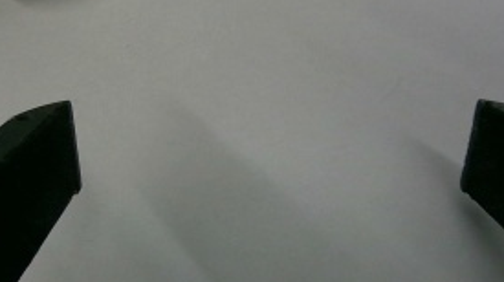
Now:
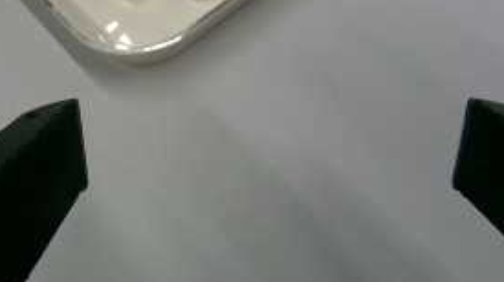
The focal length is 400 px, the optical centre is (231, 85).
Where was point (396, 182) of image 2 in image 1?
[287, 37]
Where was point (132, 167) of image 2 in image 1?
[42, 61]
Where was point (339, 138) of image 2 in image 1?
[235, 10]
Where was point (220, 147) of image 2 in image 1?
[122, 34]
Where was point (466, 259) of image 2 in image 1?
[351, 91]
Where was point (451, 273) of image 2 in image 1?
[335, 104]
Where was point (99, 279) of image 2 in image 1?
hidden
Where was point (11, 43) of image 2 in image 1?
out of view
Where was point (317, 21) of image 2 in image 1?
out of view
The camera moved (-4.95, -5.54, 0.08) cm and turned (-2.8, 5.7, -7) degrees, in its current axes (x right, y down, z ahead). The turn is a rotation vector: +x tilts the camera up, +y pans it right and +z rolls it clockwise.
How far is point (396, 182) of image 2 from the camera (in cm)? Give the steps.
Match in image 1: (287, 37)
Lens distortion: small
Without the rotation = (287, 37) rotated by (2.8, -5.7, 7) degrees = (254, 22)
Disparity in y = 22 - 182 = -160 px
Pixels from centre = 22 - 85 = -63 px
Depth = (focal length * move down - pixels from centre * move ahead) / disparity = (400 * (-5.54) - (-63) * 0.08) / (-160) = (-2216 - (-5.04)) / (-160) = -2210.96 / (-160) = 13.8 cm
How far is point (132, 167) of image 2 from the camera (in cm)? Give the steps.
Match in image 1: (42, 61)
Lens distortion: small
Without the rotation = (42, 61) rotated by (2.8, -5.7, 7) degrees = (-5, 13)
Disparity in y = 13 - 167 = -154 px
Pixels from centre = 13 - 85 = -72 px
Depth = (focal length * move down - pixels from centre * move ahead) / disparity = (400 * (-5.54) - (-72) * 0.08) / (-154) = (-2216 - (-5.76)) / (-154) = -2210.24 / (-154) = 14.4 cm
